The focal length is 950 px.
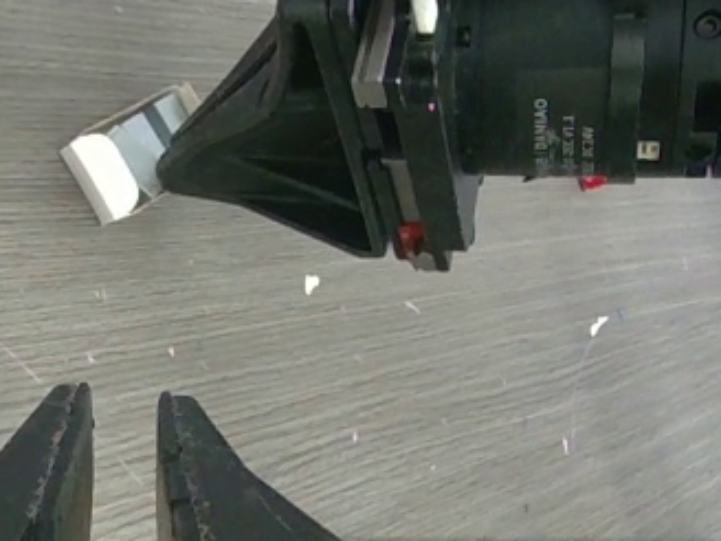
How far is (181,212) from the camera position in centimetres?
34.3

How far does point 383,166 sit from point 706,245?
1.707ft

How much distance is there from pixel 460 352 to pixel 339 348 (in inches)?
3.32

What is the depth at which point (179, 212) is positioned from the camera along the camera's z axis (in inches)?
13.48

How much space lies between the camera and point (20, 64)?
30.4 centimetres

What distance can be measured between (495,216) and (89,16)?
0.820 ft

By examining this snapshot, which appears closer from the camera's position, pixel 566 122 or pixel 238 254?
pixel 566 122

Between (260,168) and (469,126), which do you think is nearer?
(469,126)

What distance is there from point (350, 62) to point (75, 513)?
5.10 inches

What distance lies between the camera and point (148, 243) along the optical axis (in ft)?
1.07

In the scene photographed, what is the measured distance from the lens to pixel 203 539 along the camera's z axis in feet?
0.27

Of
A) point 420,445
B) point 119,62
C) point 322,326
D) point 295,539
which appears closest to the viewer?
point 295,539

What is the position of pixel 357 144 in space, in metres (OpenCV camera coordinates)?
(-0.002, -0.031, 0.236)

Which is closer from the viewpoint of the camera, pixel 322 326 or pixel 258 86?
pixel 258 86

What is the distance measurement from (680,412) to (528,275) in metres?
0.16

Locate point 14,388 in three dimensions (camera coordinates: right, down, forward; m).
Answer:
(-0.103, 0.035, 0.270)

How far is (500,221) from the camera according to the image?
0.51m

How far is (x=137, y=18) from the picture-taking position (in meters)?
0.35

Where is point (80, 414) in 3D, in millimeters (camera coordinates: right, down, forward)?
(-38, 19, 123)

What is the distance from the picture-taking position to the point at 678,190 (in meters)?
0.70

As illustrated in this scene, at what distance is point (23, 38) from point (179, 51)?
2.86 inches

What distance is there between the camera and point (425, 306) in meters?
0.44

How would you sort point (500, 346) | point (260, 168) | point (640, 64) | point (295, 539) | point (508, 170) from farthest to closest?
point (500, 346) → point (260, 168) → point (508, 170) → point (640, 64) → point (295, 539)
